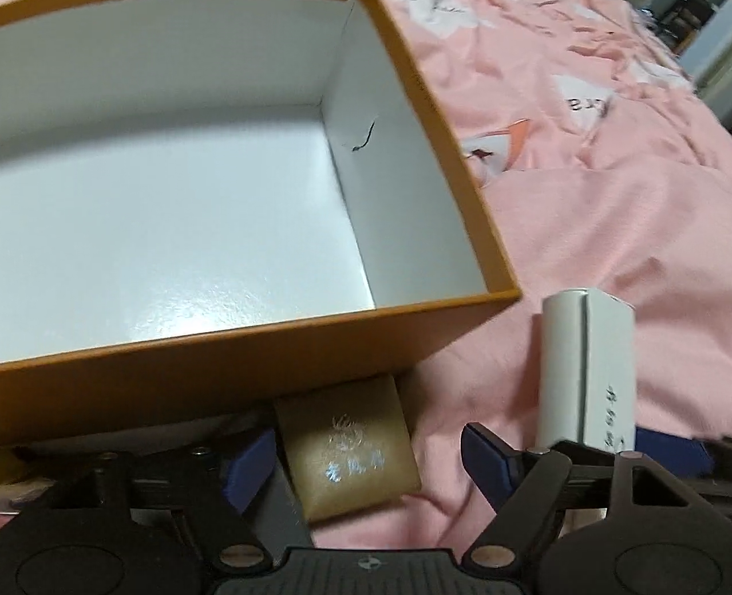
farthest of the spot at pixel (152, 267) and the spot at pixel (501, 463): the spot at pixel (152, 267)
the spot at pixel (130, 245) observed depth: 22.8 cm
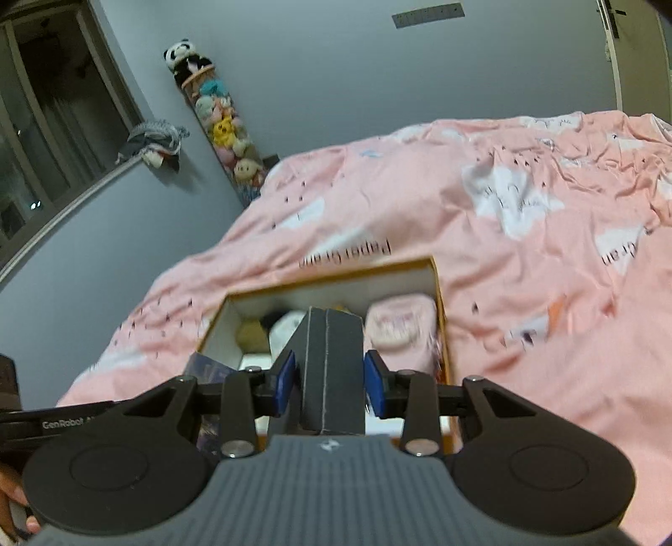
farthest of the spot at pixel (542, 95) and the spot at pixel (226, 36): the spot at pixel (226, 36)
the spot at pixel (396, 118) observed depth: 174.5 cm
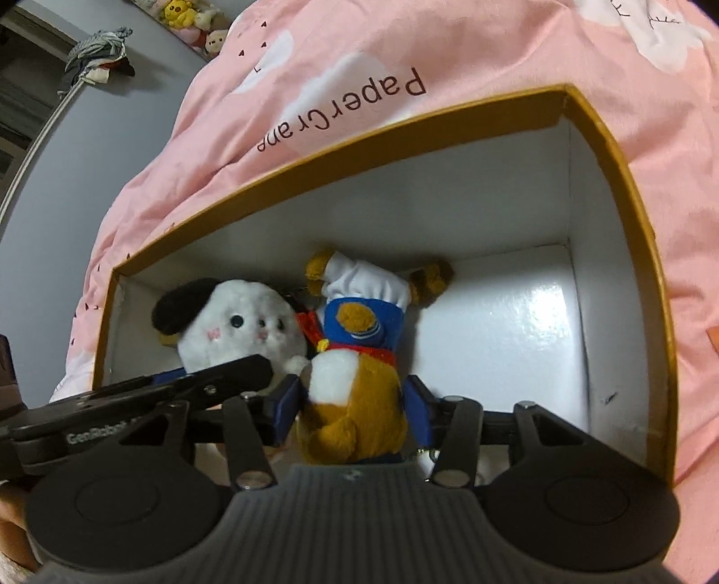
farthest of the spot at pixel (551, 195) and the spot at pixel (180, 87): the spot at pixel (180, 87)
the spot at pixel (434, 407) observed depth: 9.8 cm
